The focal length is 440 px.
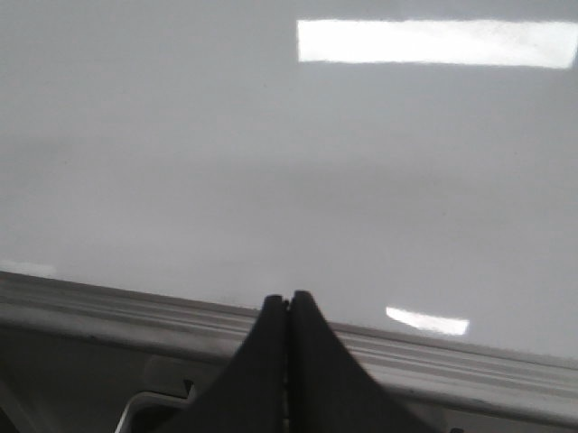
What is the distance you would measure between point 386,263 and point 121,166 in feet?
0.41

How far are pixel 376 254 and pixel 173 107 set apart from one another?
0.11 meters

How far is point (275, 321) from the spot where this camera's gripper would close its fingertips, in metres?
0.02

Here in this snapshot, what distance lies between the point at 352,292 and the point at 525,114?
113mm

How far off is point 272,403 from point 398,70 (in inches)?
6.86

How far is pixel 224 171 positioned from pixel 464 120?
4.34 inches

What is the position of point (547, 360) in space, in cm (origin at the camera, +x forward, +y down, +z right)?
(17.6, 6.1, 10.1)

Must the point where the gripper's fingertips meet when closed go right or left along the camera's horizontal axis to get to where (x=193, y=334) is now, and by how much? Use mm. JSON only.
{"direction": "left", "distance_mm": 42}

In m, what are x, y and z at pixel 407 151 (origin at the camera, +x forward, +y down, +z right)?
(0.197, -0.025, 0.051)

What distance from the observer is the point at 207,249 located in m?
0.18

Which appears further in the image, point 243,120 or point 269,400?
point 243,120

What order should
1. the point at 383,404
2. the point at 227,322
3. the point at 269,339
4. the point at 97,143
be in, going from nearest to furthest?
the point at 383,404 < the point at 269,339 < the point at 227,322 < the point at 97,143

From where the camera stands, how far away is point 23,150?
199 millimetres

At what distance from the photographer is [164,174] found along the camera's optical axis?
0.20 metres

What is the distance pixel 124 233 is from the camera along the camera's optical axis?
0.617 ft

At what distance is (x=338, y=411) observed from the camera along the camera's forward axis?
2.60 inches

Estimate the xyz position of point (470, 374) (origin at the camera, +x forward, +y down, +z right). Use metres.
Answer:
(0.174, 0.066, 0.069)

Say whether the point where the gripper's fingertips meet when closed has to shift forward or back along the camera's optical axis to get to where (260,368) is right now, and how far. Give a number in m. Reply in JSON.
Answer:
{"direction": "back", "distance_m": 0.038}

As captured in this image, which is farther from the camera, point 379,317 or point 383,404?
point 379,317

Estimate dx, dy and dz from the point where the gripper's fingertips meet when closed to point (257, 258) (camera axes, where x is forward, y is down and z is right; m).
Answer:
(0.066, -0.010, -0.015)

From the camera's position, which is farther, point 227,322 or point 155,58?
point 155,58

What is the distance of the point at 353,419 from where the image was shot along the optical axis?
6.4cm

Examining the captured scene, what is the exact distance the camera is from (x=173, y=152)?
19.7cm

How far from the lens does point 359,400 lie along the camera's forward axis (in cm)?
6.9

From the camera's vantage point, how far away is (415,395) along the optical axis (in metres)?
0.18

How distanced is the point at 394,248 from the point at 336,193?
0.03m

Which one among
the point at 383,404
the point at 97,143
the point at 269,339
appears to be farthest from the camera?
the point at 97,143
